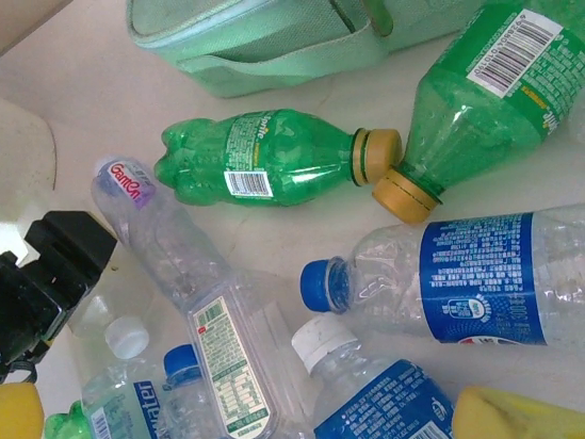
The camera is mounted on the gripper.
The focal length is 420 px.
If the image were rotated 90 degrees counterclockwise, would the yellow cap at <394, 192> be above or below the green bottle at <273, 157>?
Above
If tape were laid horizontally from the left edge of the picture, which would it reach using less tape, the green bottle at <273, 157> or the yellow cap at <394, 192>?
The green bottle
